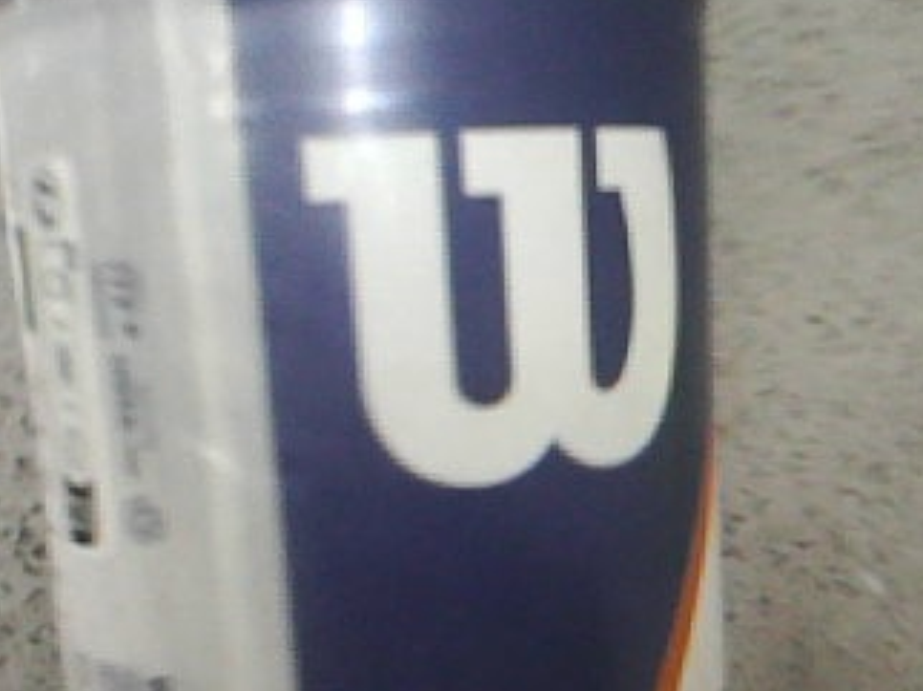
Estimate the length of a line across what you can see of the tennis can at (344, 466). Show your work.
True size ≈ 4.9 cm
Edges: (44, 474), (711, 457)
Size in pixels = √((711 - 44)² + (474 - 457)²) = 667 px
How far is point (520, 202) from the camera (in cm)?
9.1
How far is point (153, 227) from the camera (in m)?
0.090
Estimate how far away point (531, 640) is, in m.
0.097
